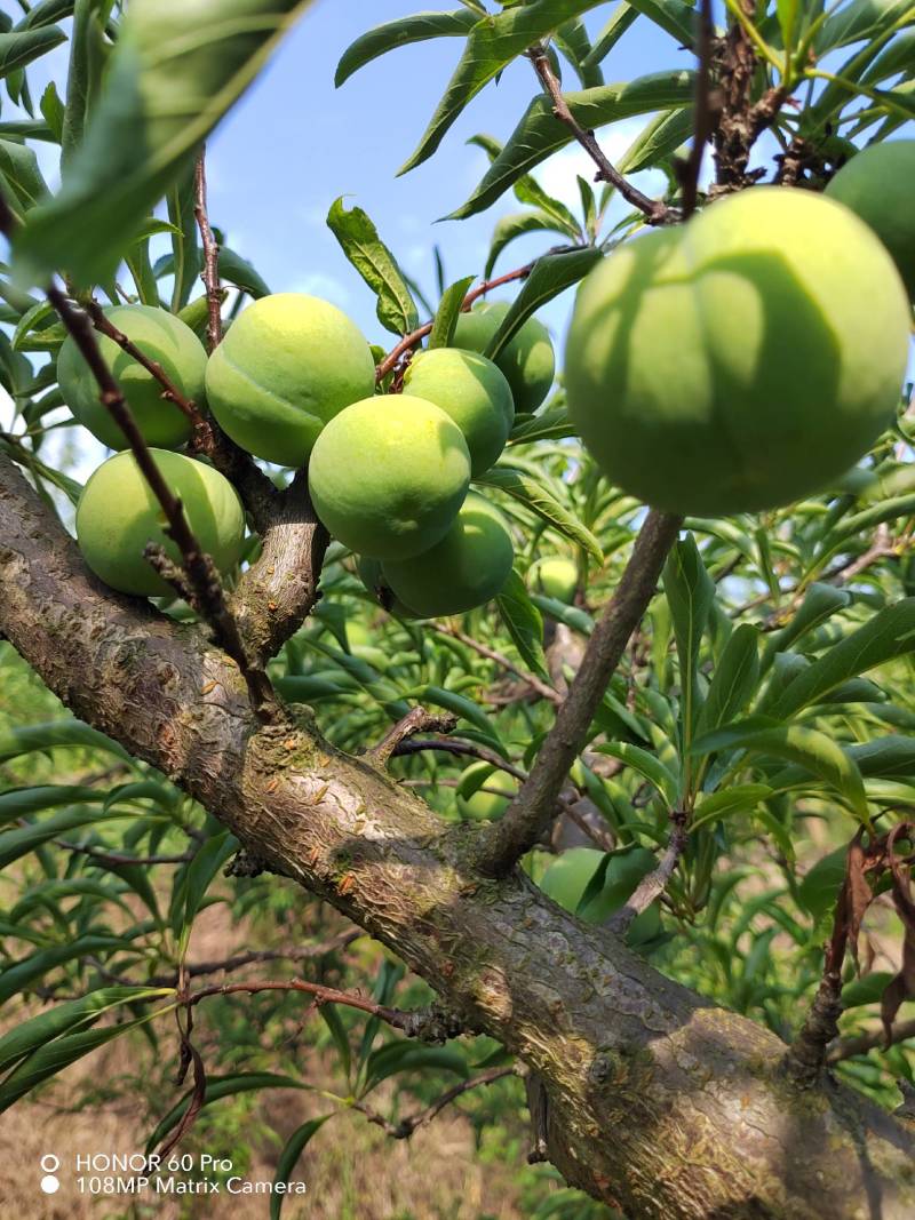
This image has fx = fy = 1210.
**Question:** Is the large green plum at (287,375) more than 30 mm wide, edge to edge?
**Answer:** Yes.

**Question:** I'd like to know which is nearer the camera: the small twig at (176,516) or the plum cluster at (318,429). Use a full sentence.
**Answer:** Comparing how far the small twig at (176,516) and the plum cluster at (318,429) are from the camera, the nearer is the small twig.

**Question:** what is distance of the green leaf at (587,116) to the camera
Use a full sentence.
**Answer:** The image puts the green leaf at (587,116) at a depth of 354 mm.

